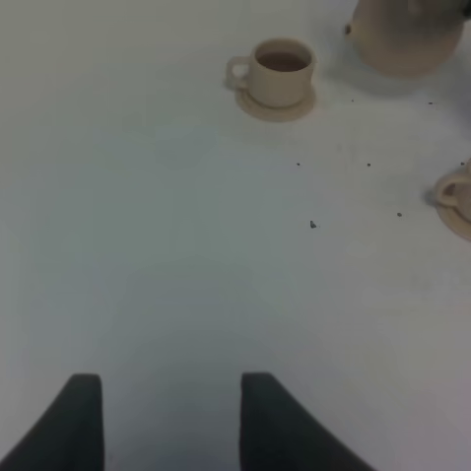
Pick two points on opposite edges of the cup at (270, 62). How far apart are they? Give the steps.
Actual span ~ 5.9 cm
Endpoints: (270, 39), (270, 106)
Span in pixels = 106 - 39 = 67 px
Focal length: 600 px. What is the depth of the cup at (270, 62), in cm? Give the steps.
Depth = focal length * actual span / span in pixels = 600 * 5.9 / 67 = 52.8 cm
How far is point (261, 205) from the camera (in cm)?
47.3
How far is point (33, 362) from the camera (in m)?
0.39
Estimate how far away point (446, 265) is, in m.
0.43
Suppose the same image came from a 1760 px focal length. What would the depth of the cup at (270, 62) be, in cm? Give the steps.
Depth = focal length * actual span / span in pixels = 1760 * 5.9 / 67 = 155.0 cm
